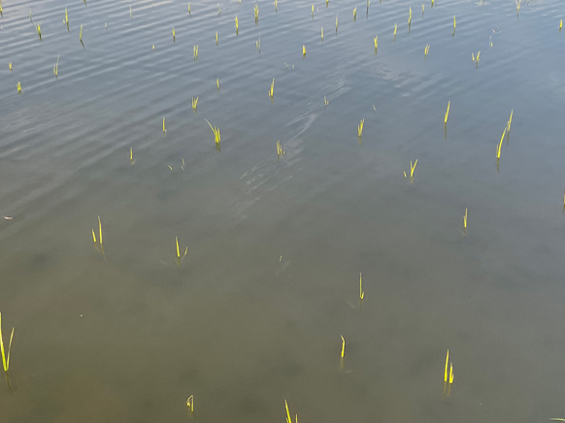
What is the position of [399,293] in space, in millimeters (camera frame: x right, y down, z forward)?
(695, 483, 3991)

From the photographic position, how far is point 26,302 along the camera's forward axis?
3946mm

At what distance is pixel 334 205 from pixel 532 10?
5.43m

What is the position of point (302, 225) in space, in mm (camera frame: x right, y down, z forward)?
(136, 93, 4587)

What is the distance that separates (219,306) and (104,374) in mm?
762

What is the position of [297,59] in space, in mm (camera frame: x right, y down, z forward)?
(167, -1694, 7217)

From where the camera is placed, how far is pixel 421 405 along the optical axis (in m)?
3.30

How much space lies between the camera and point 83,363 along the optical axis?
11.6ft

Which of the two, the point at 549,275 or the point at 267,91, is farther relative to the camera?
the point at 267,91

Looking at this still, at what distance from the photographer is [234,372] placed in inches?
137

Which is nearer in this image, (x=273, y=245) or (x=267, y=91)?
(x=273, y=245)

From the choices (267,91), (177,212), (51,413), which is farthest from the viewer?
(267,91)

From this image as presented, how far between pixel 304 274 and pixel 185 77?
11.3 feet

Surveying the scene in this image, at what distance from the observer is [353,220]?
462cm

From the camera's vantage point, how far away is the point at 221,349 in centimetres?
361

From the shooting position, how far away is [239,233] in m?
4.52

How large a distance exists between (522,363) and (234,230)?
1.99m

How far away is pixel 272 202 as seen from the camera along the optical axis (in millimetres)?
4839

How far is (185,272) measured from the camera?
13.7 feet

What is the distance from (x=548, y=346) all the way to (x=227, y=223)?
2154 mm

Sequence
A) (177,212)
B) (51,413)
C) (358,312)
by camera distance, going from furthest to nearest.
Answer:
(177,212), (358,312), (51,413)

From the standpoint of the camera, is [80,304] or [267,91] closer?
[80,304]

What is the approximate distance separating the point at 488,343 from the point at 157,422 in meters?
1.77
